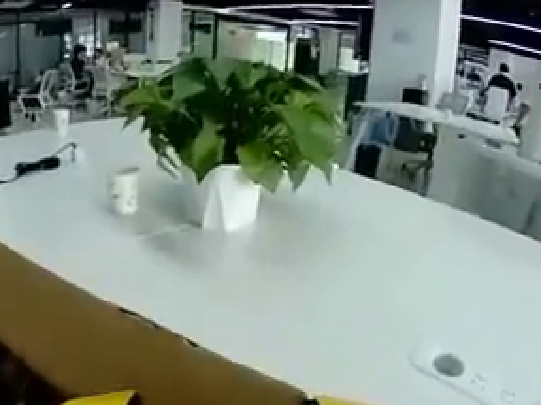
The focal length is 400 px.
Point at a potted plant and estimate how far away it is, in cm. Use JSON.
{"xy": [245, 125], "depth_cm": 61.0}
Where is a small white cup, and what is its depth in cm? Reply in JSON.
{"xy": [123, 185], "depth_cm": 72.9}
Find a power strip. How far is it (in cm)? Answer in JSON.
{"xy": [492, 398], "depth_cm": 33.0}
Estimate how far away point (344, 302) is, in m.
0.52
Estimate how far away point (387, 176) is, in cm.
399.8
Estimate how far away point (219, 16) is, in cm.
598.6
